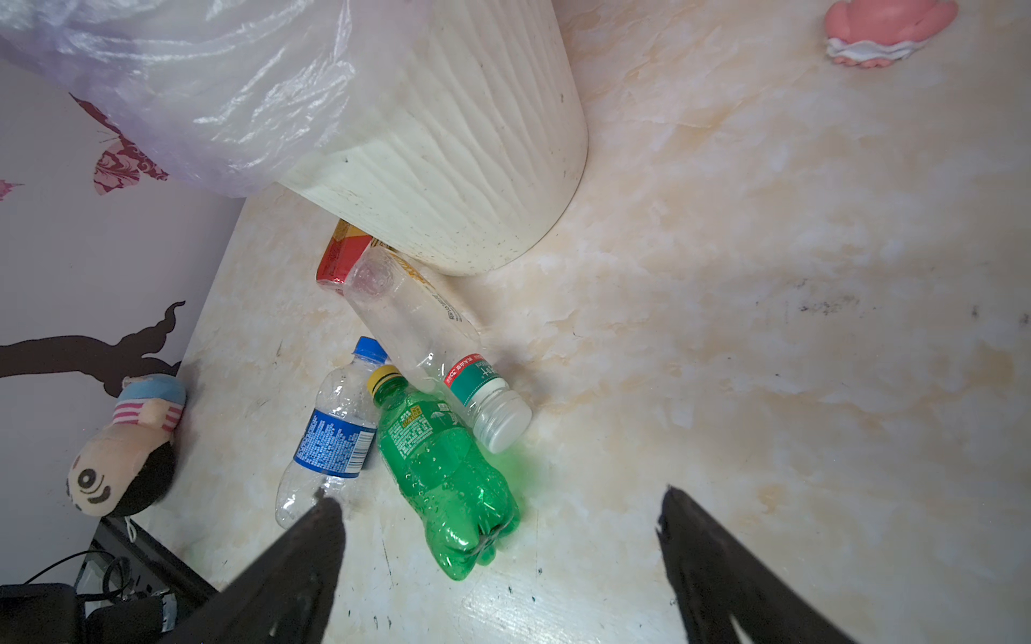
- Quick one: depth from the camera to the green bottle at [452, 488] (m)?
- 0.237 m
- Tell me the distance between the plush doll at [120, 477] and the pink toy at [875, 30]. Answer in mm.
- 826 mm
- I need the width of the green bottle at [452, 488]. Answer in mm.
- 58 mm
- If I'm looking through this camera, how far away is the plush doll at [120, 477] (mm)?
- 450 mm
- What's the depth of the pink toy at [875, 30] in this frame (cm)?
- 22.4 cm
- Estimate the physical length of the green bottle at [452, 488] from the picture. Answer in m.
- 0.164 m
